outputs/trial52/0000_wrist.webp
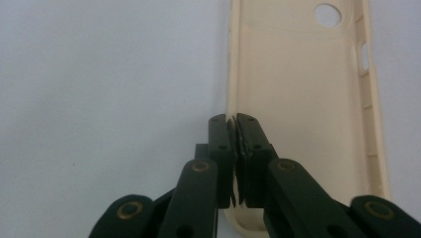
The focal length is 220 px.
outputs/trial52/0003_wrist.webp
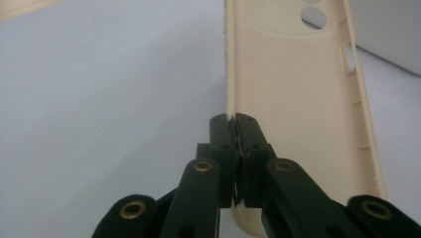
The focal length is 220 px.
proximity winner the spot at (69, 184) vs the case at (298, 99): the case at (298, 99)
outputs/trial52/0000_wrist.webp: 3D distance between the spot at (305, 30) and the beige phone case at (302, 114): 2 inches
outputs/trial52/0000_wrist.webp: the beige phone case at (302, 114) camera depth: 4 inches
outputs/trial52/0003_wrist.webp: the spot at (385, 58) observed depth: 9 inches
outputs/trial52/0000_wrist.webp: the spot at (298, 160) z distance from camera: 4 inches
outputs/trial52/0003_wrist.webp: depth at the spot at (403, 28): 8 inches
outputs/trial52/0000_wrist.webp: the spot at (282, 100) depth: 4 inches
